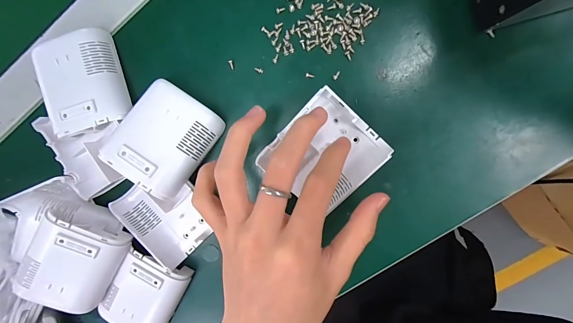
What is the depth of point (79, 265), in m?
0.220
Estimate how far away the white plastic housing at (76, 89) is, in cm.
23.6
